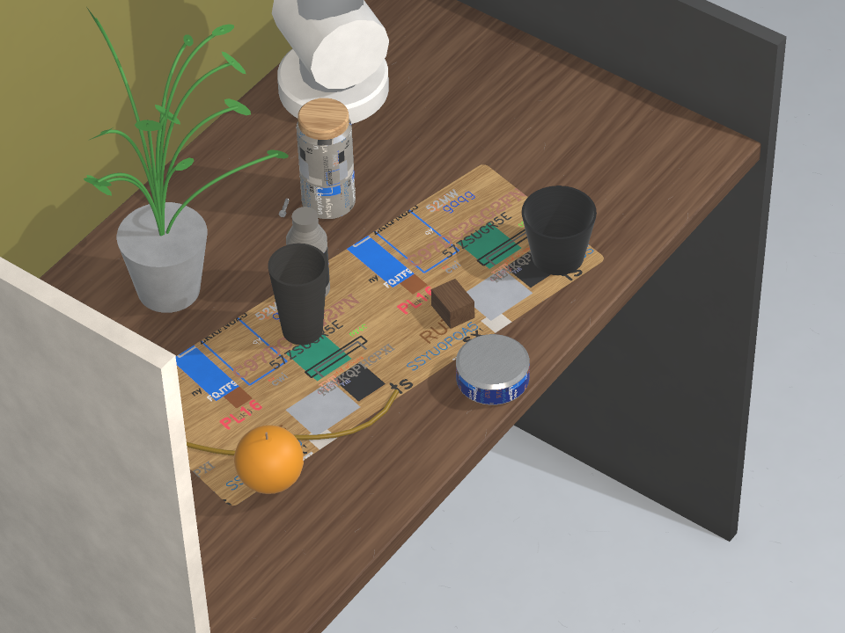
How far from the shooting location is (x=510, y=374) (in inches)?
128.52

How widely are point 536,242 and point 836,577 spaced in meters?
0.977

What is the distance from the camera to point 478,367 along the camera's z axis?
10.736 feet

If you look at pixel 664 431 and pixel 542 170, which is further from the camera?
pixel 664 431

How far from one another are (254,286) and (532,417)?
941 mm

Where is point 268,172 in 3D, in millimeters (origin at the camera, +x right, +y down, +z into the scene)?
(-190, -178, 3543)

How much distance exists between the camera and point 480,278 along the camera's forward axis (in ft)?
11.201

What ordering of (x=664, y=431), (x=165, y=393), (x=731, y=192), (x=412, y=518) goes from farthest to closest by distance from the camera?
1. (x=664, y=431)
2. (x=731, y=192)
3. (x=412, y=518)
4. (x=165, y=393)

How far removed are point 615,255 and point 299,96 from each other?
18.15 inches

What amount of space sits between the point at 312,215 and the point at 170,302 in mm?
204

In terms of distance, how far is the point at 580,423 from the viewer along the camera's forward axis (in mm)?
4193

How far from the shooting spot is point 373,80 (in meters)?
3.601

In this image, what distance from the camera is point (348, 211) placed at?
348.4cm

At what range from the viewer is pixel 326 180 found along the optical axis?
3.429 metres

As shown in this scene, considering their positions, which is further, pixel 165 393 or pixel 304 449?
pixel 304 449

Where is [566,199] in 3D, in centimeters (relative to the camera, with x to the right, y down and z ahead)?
(17.2, -14.0, 341.6)

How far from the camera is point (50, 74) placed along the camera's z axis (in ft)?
11.545
